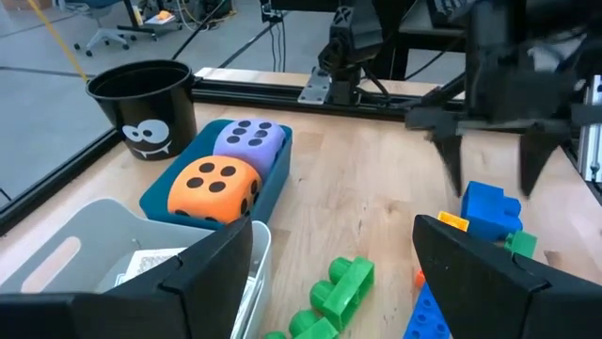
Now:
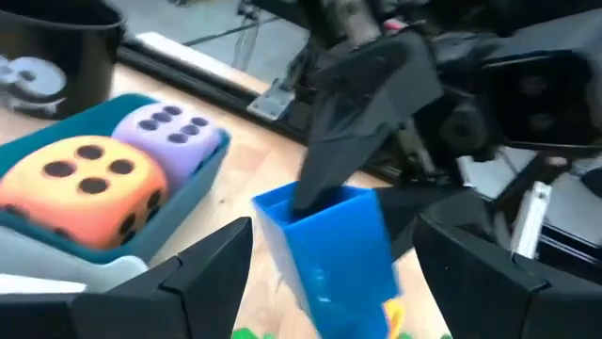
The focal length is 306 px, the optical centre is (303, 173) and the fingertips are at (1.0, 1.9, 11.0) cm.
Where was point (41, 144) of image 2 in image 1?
[179, 171]
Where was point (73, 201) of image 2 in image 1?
[210, 199]
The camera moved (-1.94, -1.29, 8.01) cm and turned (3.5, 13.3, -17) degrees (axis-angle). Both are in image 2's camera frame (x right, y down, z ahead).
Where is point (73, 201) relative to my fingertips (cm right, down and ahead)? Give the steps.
Match in image 1: (210, 199)
Lens distortion: small
Without the rotation = (210, 199) rotated by (-3.5, -13.3, 17) degrees = (118, 179)
Disparity in x = 118 - 73 = 45 px
Pixels from centre = 118 - 303 = -185 px
Depth = (focal length * move right - pixels from centre * move ahead) / disparity = (306 * (-1.94) - (-185) * 8.01) / 45 = (-593.64 - (-1481.85)) / 45 = 888.21 / 45 = 19.7 cm
Right of the camera ~ -15.0 cm
Down from the camera ~ 1.9 cm
From the fingertips = (right, down, depth) - fingertips = (-15.0, 1.9, 19.7) - (1.0, 1.9, 11.0) = (-16.0, 0.0, 8.7) cm
Would the fingertips close on that exact spot? no
